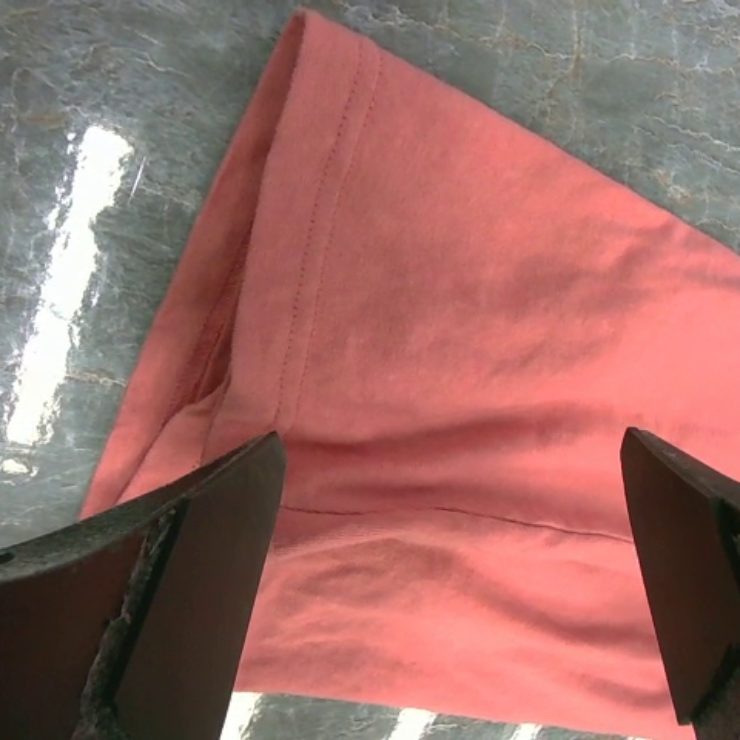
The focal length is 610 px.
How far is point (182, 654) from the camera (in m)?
0.10
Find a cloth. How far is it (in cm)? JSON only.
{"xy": [412, 292], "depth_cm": 18.7}
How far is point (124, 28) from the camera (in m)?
0.15
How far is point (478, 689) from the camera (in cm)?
25.8
